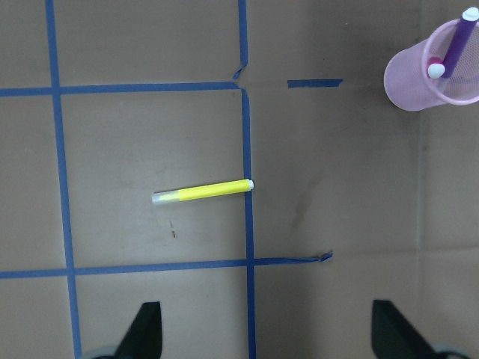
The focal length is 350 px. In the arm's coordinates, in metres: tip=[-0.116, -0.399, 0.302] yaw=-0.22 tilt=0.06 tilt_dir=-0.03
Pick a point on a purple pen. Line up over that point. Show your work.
Purple pen: pixel (466, 25)
Spot straight below the gripper: (237, 202)
Offset right in the picture ≈ 0.230 m
Offset up in the picture ≈ 0.196 m
Picture right, in the arm's axes = (cos(yaw), sin(yaw)) = (cos(-0.22), sin(-0.22)) = (0.976, -0.218)
Picture up, in the arm's axes = (-sin(yaw), cos(yaw)) = (0.218, 0.976)
Move = offset right × picture right + offset up × picture up = 0.230 × (0.976, -0.218) + 0.196 × (0.218, 0.976) = (0.267, 0.141) m
Goal = tip + move = (-0.116, -0.399) + (0.267, 0.141) = (0.151, -0.258) m
Distance to move = √(0.267² + 0.141²) = 0.302 m
Lined up already (within 0.02 m)? 0.302 ≥ 0.02, so no
